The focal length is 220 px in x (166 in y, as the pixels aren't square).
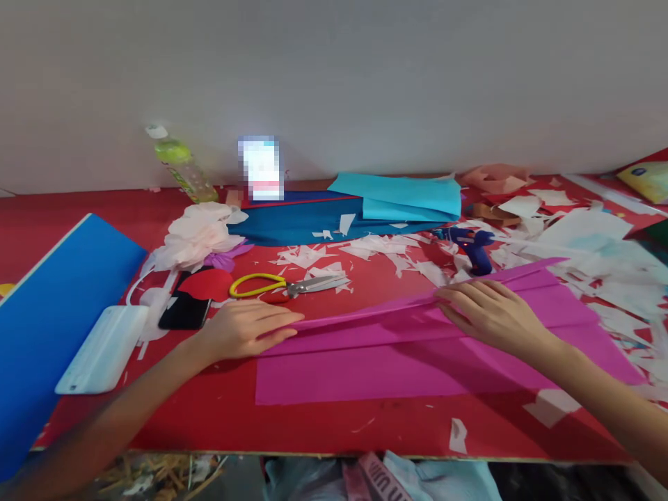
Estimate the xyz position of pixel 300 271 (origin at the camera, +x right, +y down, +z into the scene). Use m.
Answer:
(-0.064, 0.053, 0.402)

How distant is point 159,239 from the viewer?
0.47 meters

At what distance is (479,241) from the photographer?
15.13 inches

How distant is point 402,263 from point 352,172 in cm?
31.7

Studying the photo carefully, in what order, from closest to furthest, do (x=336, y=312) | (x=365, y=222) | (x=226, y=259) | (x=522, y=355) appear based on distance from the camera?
(x=522, y=355), (x=336, y=312), (x=226, y=259), (x=365, y=222)

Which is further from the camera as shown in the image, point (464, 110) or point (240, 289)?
point (464, 110)

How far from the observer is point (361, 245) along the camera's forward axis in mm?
443

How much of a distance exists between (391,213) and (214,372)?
0.49m

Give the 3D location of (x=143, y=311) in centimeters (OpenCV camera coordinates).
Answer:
(-31.7, 13.6, 32.6)

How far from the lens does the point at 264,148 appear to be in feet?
1.34

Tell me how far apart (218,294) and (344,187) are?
40.3 cm

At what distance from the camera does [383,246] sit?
1.460 feet

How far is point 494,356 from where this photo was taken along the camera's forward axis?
33.5 centimetres

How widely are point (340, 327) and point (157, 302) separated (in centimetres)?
31.7

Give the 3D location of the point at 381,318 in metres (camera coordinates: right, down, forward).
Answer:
(0.071, 0.140, 0.345)

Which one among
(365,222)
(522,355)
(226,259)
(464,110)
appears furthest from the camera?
(464,110)

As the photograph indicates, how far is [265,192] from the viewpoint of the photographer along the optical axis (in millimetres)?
487

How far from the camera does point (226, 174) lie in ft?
1.72

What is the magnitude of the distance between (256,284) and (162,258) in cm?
18.0

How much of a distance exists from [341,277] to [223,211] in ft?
1.00

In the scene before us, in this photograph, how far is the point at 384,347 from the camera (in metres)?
0.32

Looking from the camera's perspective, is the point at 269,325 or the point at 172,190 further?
the point at 172,190

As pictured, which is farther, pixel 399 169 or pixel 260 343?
pixel 399 169
